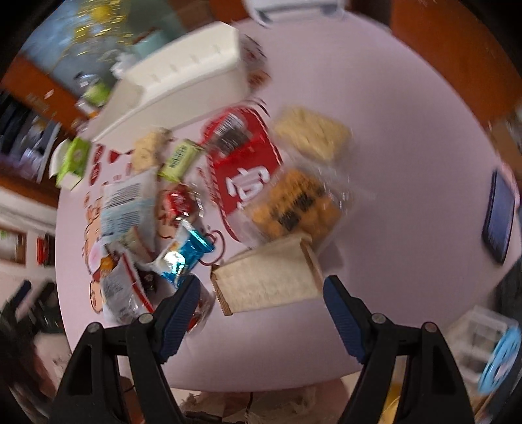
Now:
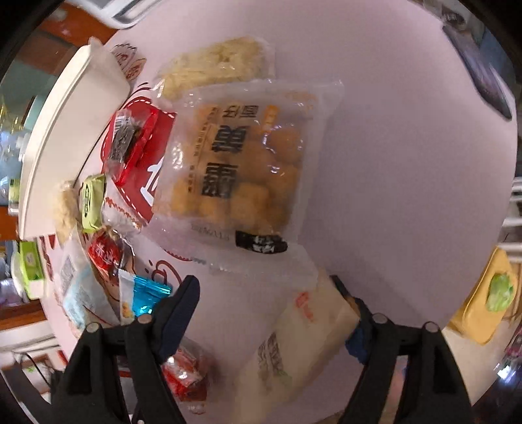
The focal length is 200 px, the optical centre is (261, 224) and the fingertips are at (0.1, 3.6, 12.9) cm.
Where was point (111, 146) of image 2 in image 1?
[219, 135]
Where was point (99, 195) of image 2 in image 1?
[190, 159]
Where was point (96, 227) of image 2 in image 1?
[177, 180]
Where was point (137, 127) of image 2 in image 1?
[247, 138]
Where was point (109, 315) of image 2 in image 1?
[148, 241]
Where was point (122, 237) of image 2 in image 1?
[197, 200]
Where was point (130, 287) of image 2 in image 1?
[185, 235]
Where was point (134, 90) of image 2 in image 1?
[252, 99]
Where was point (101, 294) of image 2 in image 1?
[151, 224]
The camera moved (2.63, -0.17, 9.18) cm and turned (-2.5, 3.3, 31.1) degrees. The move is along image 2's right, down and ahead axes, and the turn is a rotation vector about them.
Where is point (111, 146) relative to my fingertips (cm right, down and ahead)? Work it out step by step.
In image 1: (219, 135)
Lens distortion: too large to triangulate
Depth by eye ≈ 15.3 cm
Right of the camera ≈ -15.7 cm
Down from the camera ≈ -8.2 cm
Offset = (right, down, depth) − fingertips = (-15.7, -8.2, 15.3) − (0.1, 3.6, 12.9) = (-15.8, -11.8, 2.4) cm
Between the fingers? no
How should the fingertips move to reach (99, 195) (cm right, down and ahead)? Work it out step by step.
In image 1: (190, 159)
Lens distortion: too large to triangulate
Depth by eye ≈ 16.6 cm
Right of the camera ≈ -18.1 cm
Down from the camera ≈ -3.3 cm
Offset = (right, down, depth) − fingertips = (-18.1, -3.3, 16.6) − (0.1, 3.6, 12.9) = (-18.2, -6.9, 3.7) cm
Between the fingers? no
